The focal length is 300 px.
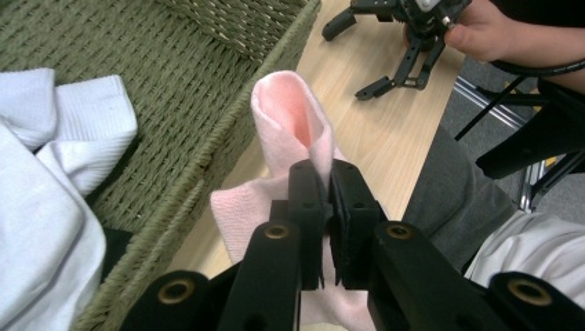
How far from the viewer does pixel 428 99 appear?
14.44 inches

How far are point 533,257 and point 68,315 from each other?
17.89 inches

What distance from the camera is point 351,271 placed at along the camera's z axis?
8.2 centimetres

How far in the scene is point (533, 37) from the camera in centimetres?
31.6

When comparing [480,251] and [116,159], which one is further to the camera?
[480,251]

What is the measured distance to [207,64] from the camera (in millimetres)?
298

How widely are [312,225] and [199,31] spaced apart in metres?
0.292

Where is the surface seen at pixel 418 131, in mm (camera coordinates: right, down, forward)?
(147, -40, 349)

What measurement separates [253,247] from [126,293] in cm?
13.5

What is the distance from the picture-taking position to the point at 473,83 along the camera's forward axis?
1.245 meters

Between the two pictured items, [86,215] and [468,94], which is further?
[468,94]

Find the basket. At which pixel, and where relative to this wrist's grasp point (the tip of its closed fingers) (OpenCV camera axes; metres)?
(228, 138), offset (-0.049, -0.024, 0.068)

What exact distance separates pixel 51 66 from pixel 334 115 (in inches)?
10.47

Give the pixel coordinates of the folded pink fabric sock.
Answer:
[290,117]

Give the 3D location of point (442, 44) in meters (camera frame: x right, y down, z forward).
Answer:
(0.149, -0.121, 0.297)

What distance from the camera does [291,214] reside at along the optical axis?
0.260 ft

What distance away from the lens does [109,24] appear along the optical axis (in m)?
0.283

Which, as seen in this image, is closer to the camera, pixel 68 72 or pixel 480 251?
pixel 68 72

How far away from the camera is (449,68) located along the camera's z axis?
0.391 meters

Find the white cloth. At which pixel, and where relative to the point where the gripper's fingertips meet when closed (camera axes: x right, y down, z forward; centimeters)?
(42, 207), offset (-18.2, 2.1, 9.1)
